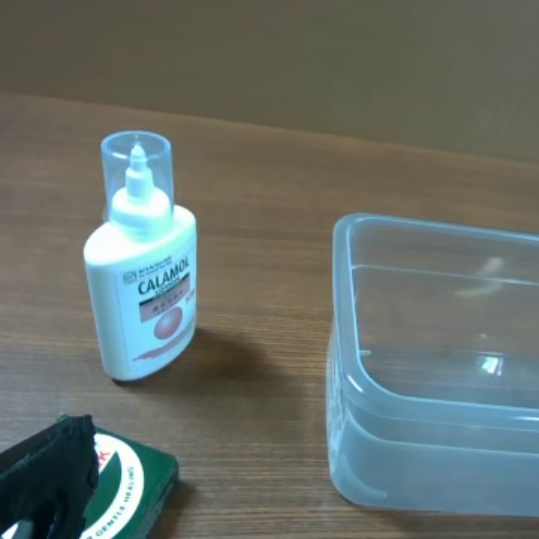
Please report the left/right offset of the white Calamol bottle seen at column 141, row 247 from the gripper.
(A) right by 9 cm
(B) left by 9 cm
Answer: B
would 32 cm of forward travel leave the gripper short of the white Calamol bottle seen at column 141, row 247
(A) No
(B) Yes
Answer: A
